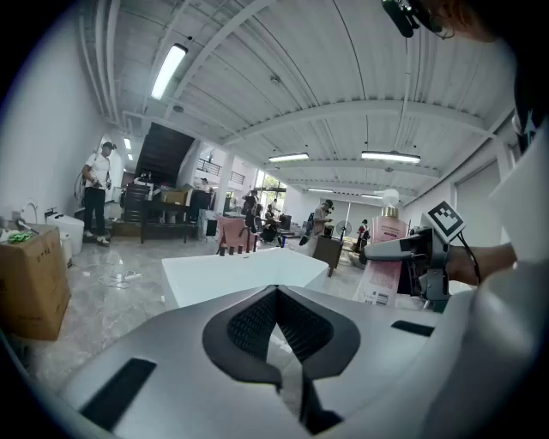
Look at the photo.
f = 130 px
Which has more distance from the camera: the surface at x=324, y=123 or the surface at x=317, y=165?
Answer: The surface at x=317, y=165
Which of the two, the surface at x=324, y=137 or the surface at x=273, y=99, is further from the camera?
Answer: The surface at x=324, y=137
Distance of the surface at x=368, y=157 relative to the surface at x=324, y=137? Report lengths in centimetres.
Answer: 106 centimetres
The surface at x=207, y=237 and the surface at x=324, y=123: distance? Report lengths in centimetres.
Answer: 376 centimetres
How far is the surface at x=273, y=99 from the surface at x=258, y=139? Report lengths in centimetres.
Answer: 149 centimetres
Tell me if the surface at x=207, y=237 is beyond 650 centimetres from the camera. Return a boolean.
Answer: False
